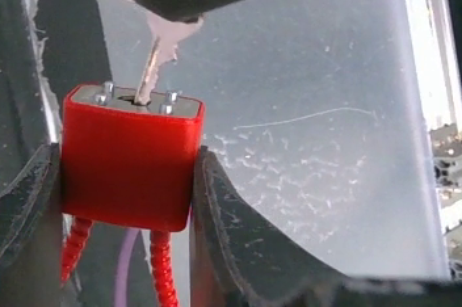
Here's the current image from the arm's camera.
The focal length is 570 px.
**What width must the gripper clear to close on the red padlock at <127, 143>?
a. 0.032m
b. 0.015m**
a

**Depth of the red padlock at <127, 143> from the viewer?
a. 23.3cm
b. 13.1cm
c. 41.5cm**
b

